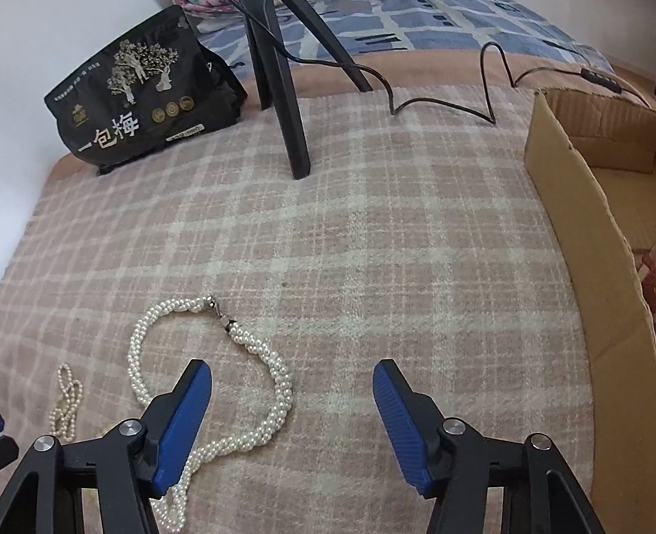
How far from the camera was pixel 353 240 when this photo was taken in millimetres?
187

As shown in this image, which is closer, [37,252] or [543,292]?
[543,292]

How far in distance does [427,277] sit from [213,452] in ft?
0.47

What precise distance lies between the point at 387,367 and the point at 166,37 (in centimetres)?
32.7

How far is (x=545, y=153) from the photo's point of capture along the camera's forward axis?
0.488ft

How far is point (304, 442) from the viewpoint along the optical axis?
5.20 inches

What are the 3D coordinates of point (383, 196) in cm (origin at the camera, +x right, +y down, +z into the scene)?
(3.6, -4.6, 20.0)

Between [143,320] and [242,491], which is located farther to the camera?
[143,320]

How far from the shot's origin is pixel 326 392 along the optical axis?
5.66 inches

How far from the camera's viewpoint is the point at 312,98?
0.29 m

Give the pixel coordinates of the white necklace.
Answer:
[217,389]

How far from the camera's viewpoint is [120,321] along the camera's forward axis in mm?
194

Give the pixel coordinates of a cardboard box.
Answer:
(592, 271)

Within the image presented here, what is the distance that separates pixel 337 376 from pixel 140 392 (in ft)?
0.40

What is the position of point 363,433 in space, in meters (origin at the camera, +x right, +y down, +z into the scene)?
(0.018, 0.075, 0.129)

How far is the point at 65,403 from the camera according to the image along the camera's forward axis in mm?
165

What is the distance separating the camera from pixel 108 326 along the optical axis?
19.4cm

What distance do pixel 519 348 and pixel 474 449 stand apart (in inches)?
3.47
